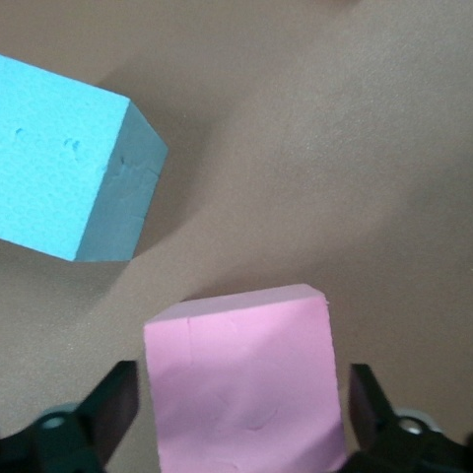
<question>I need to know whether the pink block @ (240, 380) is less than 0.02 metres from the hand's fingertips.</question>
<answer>Nope</answer>
